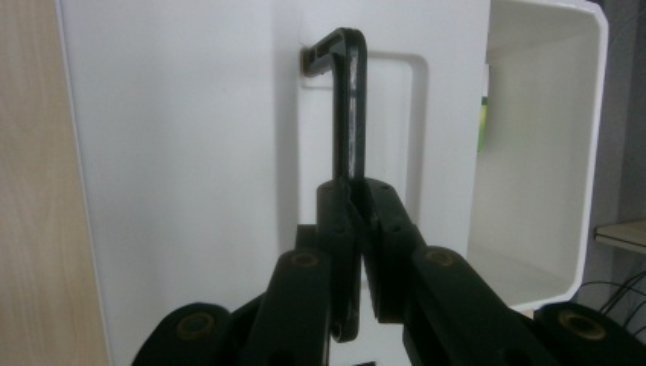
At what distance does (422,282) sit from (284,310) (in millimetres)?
28

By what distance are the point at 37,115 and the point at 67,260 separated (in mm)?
121

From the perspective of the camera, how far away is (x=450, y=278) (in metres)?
0.066

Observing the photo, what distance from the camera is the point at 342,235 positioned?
8.2 cm

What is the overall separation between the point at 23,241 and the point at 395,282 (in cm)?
32.3

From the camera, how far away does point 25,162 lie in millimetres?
259

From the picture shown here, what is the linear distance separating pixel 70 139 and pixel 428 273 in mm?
304

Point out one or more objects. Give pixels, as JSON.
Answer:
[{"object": "white bin", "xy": [534, 153]}]

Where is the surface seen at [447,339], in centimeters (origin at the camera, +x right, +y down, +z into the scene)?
(2.1, 2.6, 5.6)

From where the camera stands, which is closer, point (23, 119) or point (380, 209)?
point (380, 209)

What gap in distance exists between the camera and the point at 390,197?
0.099 meters

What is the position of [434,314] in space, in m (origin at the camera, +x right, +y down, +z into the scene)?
(0.021, 0.024, 0.060)

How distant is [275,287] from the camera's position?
64 mm

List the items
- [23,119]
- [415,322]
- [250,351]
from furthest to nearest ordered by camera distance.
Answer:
[23,119] > [415,322] > [250,351]

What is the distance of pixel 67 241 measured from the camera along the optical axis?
27.7 centimetres

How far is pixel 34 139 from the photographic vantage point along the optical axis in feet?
0.847

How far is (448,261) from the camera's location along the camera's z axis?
0.233 feet

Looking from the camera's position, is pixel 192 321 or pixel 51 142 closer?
pixel 192 321
